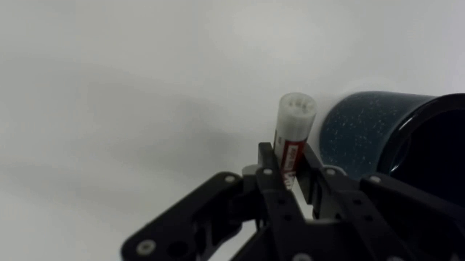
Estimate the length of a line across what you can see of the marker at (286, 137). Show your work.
Actual size ≈ 1.7 cm
Opposite edges: (275, 134), (305, 144)
Size in the image = sqrt((305 - 275)^2 + (144 - 134)^2) = 32 px
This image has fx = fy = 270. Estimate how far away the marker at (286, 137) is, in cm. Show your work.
Distance from the camera = focal length * actual size / size in the image = 270 * 1.7 / 32 = 14.3 cm
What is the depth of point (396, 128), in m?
0.17
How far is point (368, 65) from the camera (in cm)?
25.4
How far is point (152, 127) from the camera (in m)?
0.24
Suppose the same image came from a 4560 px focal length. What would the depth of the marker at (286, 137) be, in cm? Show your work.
Distance from the camera = focal length * actual size / size in the image = 4560 * 1.7 / 32 = 242.2 cm
